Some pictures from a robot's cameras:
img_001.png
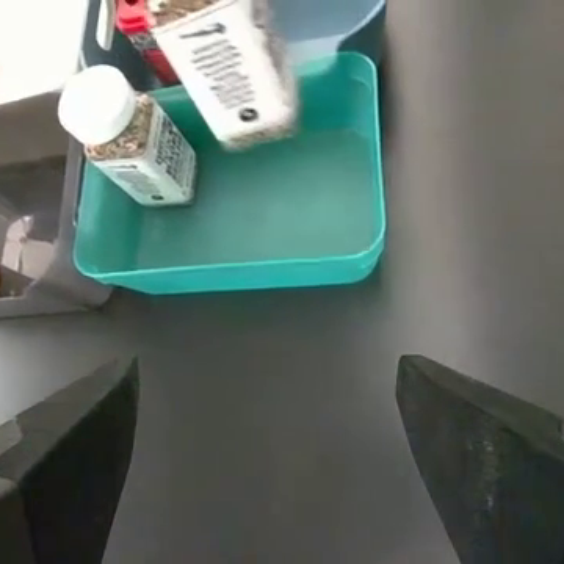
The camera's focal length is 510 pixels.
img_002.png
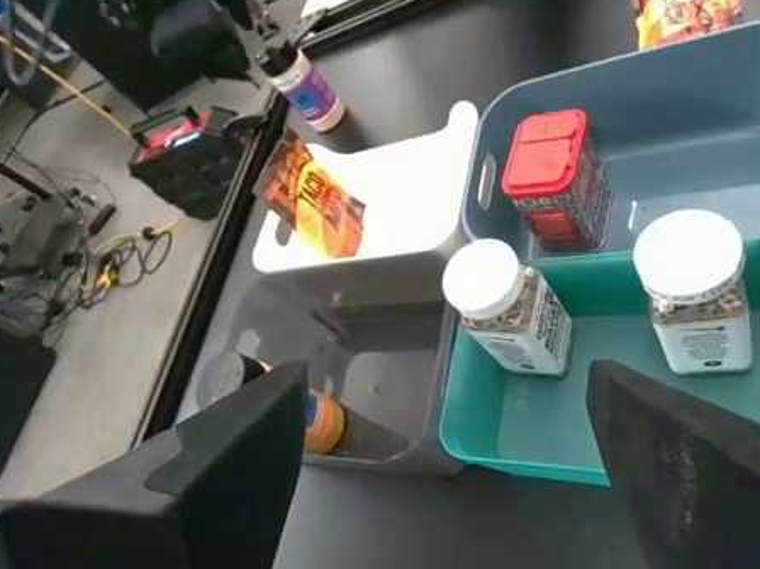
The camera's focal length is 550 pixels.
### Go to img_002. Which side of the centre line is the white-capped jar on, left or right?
Right.

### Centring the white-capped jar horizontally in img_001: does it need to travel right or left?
Right.

